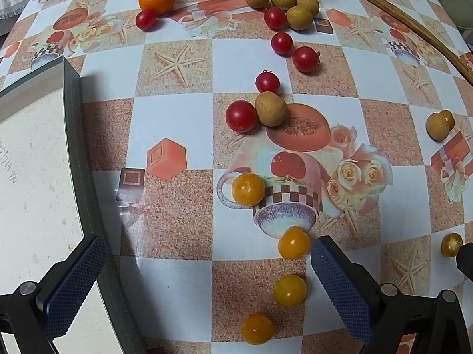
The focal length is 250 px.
To put the red tomato at (x=241, y=116) at the tray at (x=85, y=172), which way in the frame must it move? Answer with up or down.
down
For the tray at (x=85, y=172) to end up at the red tomato at (x=241, y=116), does it shift right or left?
right
If you start at the tray at (x=85, y=172) and move toward the longan in the picture, do you go down or up?
up
Along the horizontal axis of the image, is the longan left or right of the tray at (x=85, y=172)?
right
Would the red tomato at (x=241, y=116) turn out too wide for fingers spreading to 10 millimeters?
yes
